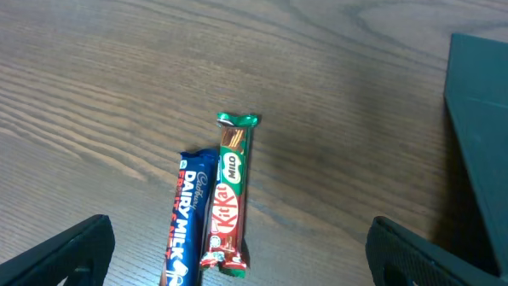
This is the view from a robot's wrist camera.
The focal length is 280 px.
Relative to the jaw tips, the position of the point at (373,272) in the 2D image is lower.
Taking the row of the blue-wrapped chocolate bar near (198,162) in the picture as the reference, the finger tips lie below it.
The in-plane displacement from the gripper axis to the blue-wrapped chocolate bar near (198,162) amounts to 0.035 m left and 0.062 m down.
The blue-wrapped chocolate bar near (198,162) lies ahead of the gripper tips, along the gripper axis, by 0.143 m.
